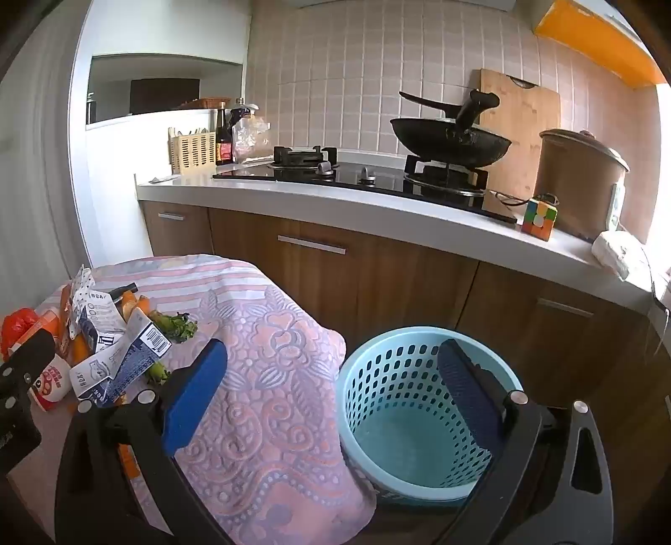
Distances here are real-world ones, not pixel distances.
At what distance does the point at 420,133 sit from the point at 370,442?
62.0 cm

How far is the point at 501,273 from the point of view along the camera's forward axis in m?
0.359

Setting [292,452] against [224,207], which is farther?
[224,207]

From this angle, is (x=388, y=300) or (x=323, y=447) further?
(x=388, y=300)

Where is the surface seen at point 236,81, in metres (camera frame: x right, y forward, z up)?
(-0.469, 0.919, 0.910)

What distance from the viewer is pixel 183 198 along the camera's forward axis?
572 mm

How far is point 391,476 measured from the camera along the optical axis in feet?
0.633

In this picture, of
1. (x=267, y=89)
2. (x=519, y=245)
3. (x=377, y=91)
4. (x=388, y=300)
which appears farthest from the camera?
(x=267, y=89)

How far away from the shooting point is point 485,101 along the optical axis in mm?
229

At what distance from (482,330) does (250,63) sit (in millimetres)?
1369

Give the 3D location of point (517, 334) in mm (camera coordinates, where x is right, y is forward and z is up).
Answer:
(344, 389, -116)

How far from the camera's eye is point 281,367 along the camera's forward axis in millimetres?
262

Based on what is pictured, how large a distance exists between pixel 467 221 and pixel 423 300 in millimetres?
162

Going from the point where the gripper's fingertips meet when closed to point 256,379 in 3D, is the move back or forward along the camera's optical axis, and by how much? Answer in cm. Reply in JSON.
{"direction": "forward", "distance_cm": 11.2}

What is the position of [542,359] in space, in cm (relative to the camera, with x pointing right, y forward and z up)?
(42.6, 38.1, -17.9)

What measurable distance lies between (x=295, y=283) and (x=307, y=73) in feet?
2.890

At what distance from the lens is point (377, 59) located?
27.78 inches

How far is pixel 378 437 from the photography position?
40.3cm

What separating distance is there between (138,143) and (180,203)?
352mm

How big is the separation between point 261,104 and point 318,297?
964 millimetres

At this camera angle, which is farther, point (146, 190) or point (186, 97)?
point (186, 97)

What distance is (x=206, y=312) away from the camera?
1.048ft

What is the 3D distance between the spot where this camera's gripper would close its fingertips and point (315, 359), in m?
0.162

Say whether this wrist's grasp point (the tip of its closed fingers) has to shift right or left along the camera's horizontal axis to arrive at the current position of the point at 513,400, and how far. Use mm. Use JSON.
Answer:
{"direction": "right", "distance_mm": 55}

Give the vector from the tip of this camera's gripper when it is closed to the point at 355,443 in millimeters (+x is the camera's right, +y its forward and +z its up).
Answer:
(20, 99, -143)

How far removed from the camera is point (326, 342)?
0.313 metres

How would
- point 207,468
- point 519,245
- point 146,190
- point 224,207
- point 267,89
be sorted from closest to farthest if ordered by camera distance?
point 207,468
point 519,245
point 224,207
point 146,190
point 267,89
